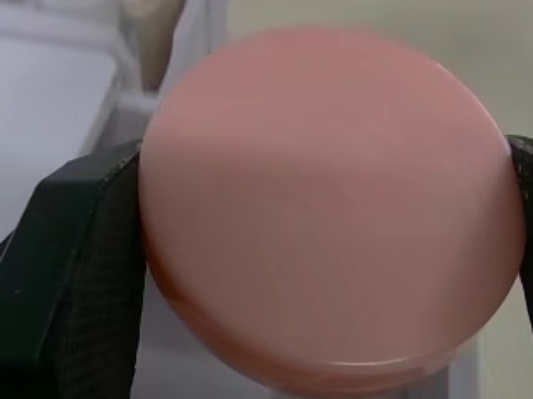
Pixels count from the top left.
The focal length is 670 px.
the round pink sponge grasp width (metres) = 0.052
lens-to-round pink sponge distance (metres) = 0.089
